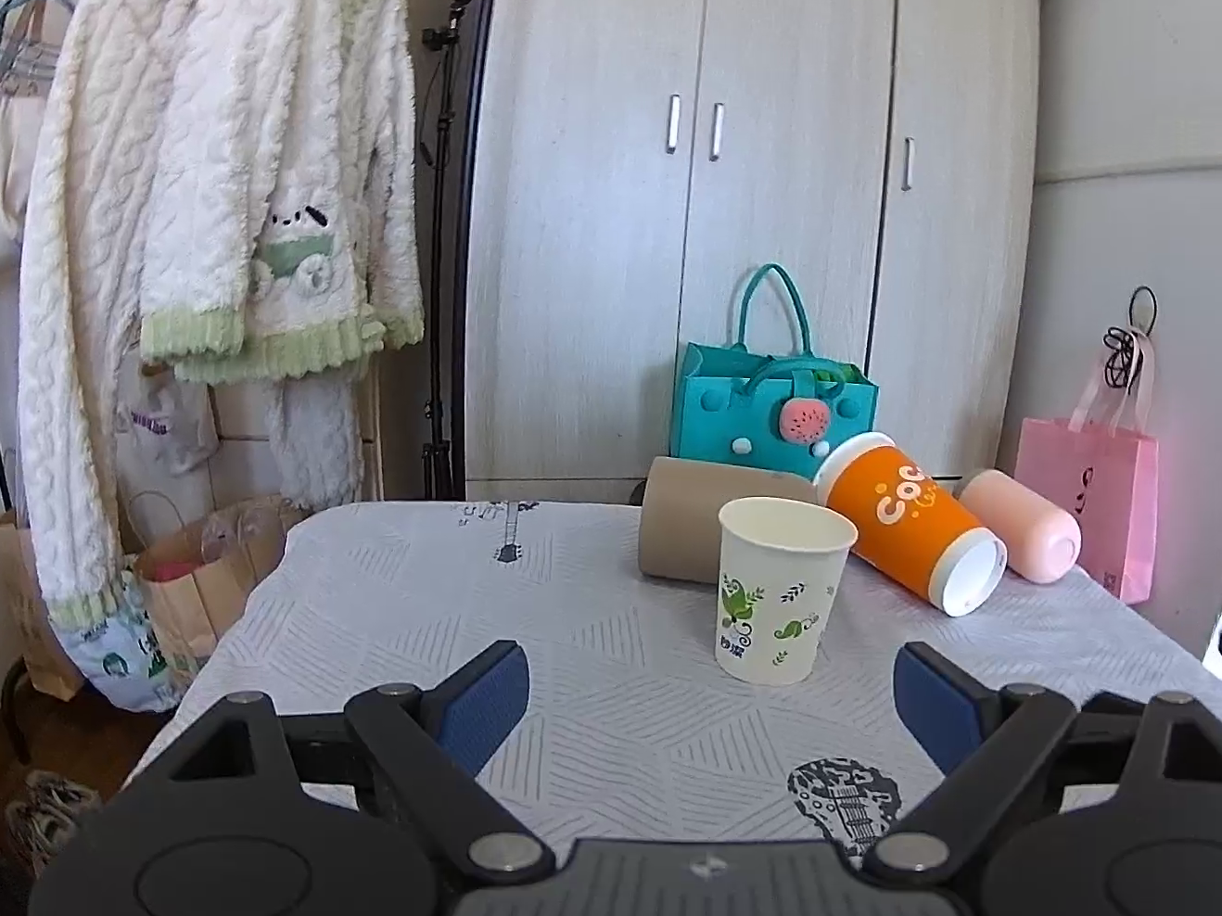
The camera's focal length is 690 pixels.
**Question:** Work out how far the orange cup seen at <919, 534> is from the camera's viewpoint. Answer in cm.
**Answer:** 42.3 cm, roughly.

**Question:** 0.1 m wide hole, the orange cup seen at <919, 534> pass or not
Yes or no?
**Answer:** Yes

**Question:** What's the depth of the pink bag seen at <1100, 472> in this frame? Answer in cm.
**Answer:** Close to 96.3 cm.

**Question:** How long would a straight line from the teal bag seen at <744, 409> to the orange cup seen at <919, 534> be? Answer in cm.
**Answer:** Roughly 56.3 cm.

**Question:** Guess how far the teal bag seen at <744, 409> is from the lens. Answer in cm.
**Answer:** It's roughly 96.3 cm from the lens.

